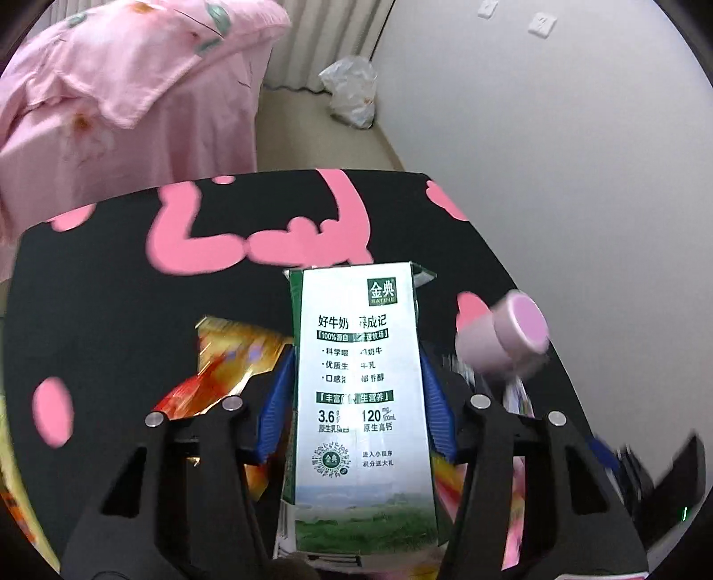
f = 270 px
By my estimate, the spot at (401, 221) is 11.3 inches from the camera.
When the spot at (170, 334) and the spot at (240, 130) are compared by distance to the camera, the closer is the spot at (170, 334).
The range from the camera to the spot at (585, 229) is 18.3 inches.
From the lens, the spot at (395, 145) is about 50.3 inches away.
The distance of the spot at (170, 334) from the spot at (395, 145) is about 55.2 inches.
The camera's distance to the spot at (373, 104) comes out to 54.4 inches.
The spot at (471, 136) has a depth from the camera of 31.2 inches.
